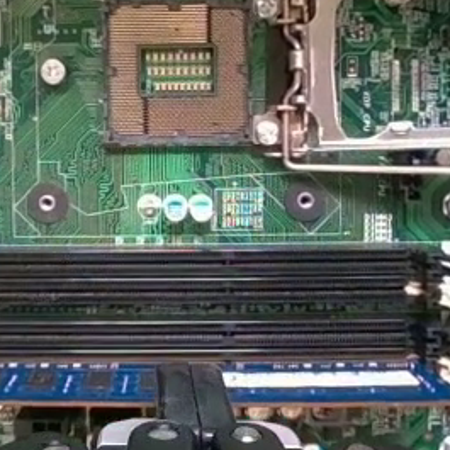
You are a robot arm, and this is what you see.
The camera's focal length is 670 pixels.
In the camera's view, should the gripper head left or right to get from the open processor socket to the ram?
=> left
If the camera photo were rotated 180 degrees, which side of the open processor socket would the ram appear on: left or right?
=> right
